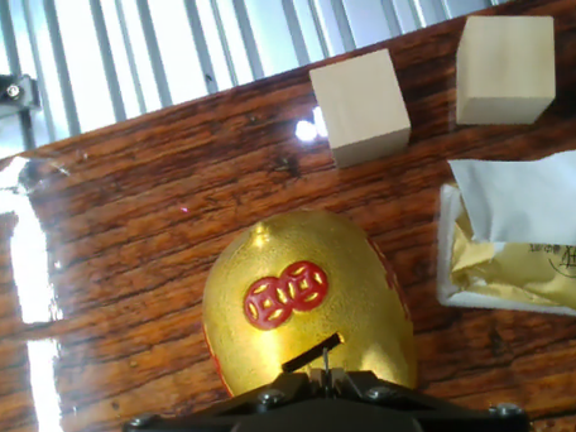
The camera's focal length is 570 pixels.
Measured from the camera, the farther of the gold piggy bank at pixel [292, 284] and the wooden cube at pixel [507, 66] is the wooden cube.
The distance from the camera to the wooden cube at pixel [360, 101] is 0.402 m.
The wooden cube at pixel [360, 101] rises 0.060 m from the table.
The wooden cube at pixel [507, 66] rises 0.059 m from the table.
